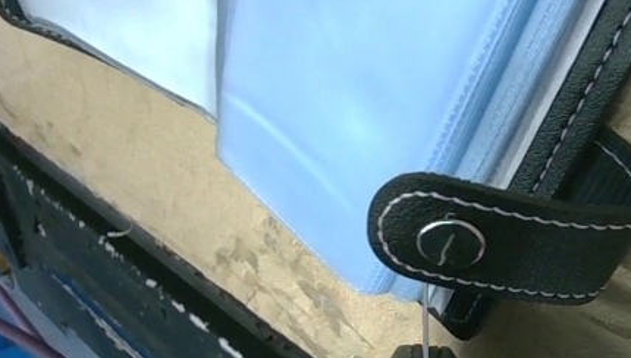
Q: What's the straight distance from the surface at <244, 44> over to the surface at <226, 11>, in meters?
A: Looks like 0.008 meters.
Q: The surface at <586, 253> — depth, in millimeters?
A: Depth: 86 millimeters.
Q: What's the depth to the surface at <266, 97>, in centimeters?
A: That's 14.1 centimeters.
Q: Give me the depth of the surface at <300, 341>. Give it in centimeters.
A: I'd say 21.2 centimeters.
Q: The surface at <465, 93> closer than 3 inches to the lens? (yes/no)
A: no
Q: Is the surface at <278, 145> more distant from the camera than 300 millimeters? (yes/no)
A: no
